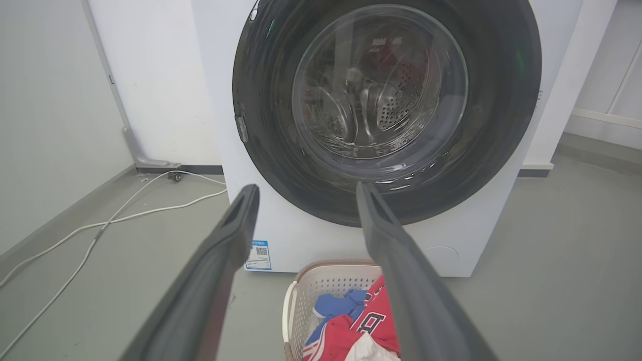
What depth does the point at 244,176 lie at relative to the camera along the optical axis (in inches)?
20.20

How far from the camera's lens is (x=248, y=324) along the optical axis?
569mm

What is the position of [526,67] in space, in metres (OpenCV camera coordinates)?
(0.308, -0.157, 0.348)

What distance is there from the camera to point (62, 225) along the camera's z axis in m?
0.84

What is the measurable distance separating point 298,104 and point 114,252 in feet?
2.60

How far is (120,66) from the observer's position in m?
0.97

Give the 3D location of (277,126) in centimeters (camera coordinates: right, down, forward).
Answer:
(-7.2, -8.5, 44.1)

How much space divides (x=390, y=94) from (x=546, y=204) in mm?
955

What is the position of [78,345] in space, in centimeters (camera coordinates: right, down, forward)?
(-54.6, 39.2, 52.4)

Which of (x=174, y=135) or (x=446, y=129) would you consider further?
(x=174, y=135)

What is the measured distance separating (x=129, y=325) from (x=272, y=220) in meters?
0.43

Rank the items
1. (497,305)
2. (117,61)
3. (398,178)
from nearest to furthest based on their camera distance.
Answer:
1. (398,178)
2. (497,305)
3. (117,61)

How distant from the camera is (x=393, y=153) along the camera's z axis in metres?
0.52

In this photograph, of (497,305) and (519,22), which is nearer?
(519,22)

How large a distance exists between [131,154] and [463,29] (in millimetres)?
1340

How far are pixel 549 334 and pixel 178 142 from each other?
141.7cm

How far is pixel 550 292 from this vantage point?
0.62m

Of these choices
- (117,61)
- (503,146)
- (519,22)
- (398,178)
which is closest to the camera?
(519,22)

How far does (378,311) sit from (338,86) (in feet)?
1.39

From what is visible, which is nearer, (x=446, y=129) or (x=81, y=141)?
(x=446, y=129)

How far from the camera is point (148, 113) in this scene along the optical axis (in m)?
1.07

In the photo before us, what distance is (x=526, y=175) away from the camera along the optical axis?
112.7 cm

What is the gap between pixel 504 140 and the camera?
0.40 meters
